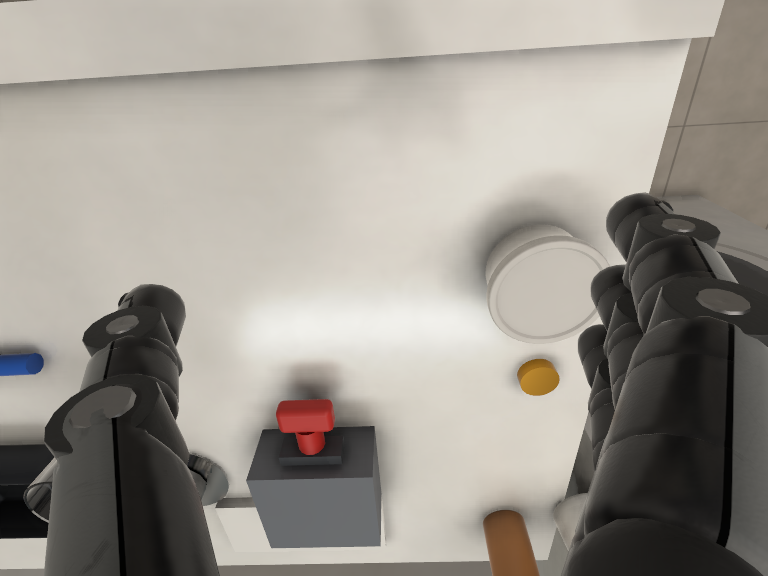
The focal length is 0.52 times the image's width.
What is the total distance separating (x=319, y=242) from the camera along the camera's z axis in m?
0.330

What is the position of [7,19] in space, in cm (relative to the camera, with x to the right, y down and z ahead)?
(-21.6, -15.4, 23.8)

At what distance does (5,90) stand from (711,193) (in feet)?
4.883

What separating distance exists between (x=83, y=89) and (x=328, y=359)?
0.898 feet

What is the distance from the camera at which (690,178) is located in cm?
115.3

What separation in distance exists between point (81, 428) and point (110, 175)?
0.942 feet

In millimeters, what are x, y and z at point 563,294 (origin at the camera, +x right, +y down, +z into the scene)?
(131, 5, 302)

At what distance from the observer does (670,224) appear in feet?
0.314

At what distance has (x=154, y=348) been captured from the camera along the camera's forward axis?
108 mm

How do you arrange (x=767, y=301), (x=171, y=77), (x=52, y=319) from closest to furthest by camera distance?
(x=767, y=301)
(x=171, y=77)
(x=52, y=319)

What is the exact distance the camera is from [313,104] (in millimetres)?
278

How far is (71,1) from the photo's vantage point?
234 millimetres

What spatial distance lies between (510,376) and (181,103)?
354 mm

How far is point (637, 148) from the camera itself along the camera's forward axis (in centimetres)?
29.0

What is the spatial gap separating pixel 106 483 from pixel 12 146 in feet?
1.116

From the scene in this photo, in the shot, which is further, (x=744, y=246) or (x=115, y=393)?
(x=744, y=246)

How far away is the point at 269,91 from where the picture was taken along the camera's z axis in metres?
0.274

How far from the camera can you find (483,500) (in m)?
0.505

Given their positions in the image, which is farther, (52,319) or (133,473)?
(52,319)

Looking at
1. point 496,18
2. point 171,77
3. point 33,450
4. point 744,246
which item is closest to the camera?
point 496,18

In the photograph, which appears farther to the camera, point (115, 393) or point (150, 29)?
point (150, 29)

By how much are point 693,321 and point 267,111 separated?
0.918 feet

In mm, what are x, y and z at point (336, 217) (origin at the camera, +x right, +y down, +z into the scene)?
(-37, -54, 319)
